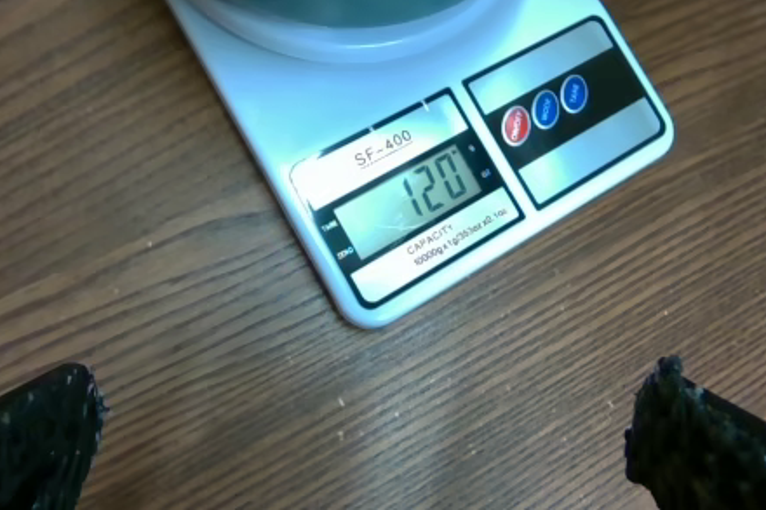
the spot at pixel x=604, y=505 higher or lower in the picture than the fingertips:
lower
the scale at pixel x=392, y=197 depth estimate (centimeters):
19.9
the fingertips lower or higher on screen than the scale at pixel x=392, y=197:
lower
